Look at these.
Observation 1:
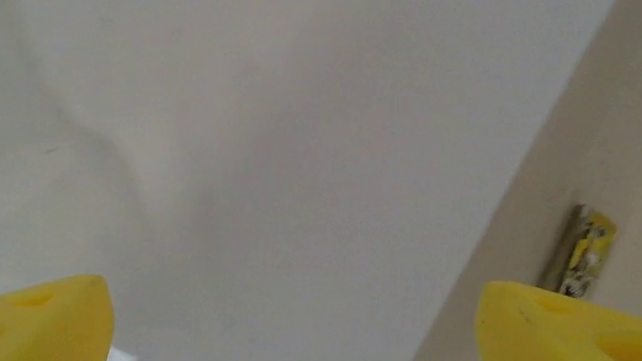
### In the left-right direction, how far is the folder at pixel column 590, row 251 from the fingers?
Right by 5.1 inches

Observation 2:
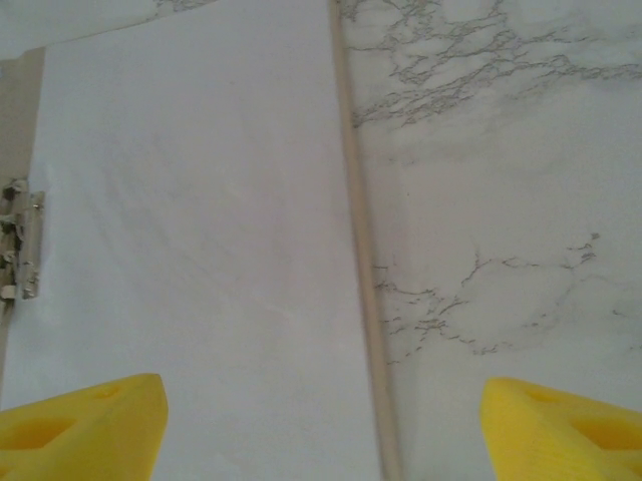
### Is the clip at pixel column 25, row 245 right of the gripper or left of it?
Left

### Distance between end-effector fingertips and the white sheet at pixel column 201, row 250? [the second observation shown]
6.0 inches

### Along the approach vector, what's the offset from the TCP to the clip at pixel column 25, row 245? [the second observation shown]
6.1 inches

